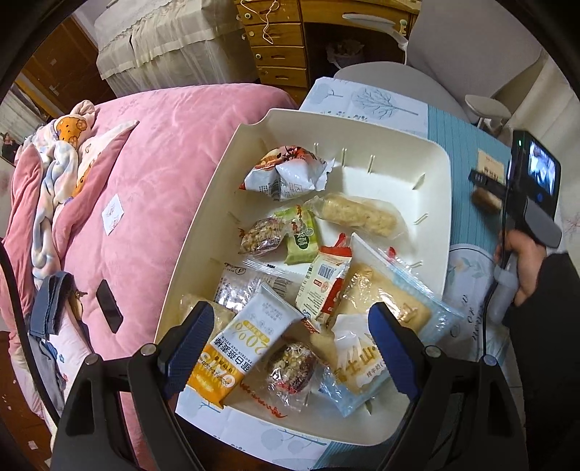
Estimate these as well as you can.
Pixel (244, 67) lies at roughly 105 centimetres from the camera.
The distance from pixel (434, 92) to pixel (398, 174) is 66 centimetres.
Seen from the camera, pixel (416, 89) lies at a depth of 55 centimetres.
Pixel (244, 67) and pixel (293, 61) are 34 centimetres apart.
